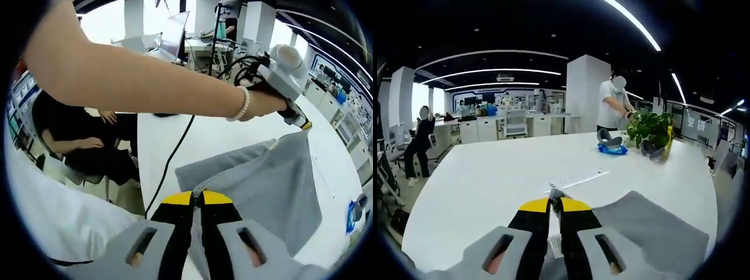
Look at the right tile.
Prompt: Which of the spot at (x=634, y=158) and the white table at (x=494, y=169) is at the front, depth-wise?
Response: The white table at (x=494, y=169), by the look of it.

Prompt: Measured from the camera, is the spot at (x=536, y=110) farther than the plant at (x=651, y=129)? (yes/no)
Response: yes

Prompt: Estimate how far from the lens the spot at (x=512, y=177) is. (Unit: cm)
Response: It's 39.3 cm away.

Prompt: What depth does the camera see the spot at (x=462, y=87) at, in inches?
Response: I'd say 172.4 in.

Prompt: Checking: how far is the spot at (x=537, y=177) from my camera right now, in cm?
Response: The depth is 41.7 cm.

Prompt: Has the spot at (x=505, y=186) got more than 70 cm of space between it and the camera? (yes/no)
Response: no

